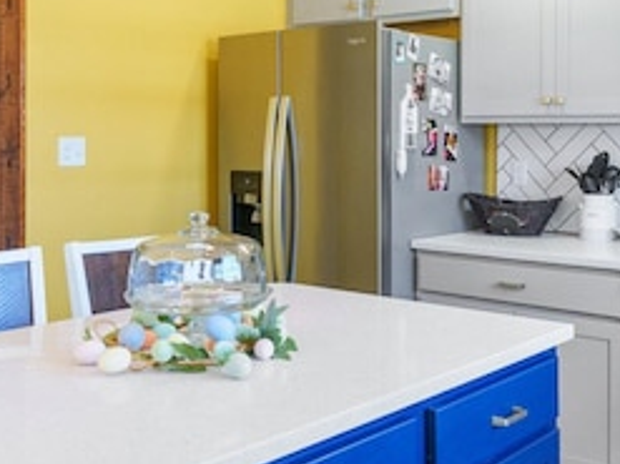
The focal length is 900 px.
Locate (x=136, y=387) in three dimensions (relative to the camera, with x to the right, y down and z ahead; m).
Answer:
(-0.28, 0.25, 1.53)

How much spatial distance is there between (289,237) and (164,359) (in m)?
1.99

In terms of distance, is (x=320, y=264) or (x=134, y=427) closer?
(x=134, y=427)

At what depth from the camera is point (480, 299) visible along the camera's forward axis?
327 cm

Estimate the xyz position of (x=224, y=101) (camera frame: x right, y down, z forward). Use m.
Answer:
(-0.35, -0.55, 3.77)

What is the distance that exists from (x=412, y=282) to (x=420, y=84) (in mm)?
768

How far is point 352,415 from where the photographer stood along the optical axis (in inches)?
53.8

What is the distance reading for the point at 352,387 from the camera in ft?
4.86

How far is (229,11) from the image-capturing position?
3978mm

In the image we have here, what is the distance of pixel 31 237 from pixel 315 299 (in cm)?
146

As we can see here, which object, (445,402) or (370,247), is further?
(370,247)

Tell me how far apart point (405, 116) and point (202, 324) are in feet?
6.22

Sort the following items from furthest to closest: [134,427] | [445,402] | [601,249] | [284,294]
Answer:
[601,249]
[284,294]
[445,402]
[134,427]

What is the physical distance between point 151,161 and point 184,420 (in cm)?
247

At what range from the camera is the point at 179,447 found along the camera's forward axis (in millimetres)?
1226

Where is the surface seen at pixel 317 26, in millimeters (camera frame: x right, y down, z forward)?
(34, -869, 3720)

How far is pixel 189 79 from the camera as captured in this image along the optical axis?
3.83 meters

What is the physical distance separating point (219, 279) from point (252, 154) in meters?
1.93

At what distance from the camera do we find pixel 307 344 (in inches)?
70.2

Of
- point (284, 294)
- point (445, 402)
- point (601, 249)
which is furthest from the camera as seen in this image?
point (601, 249)

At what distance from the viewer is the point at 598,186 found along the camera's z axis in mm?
3462

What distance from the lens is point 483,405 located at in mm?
1683

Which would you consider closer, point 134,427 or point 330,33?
point 134,427
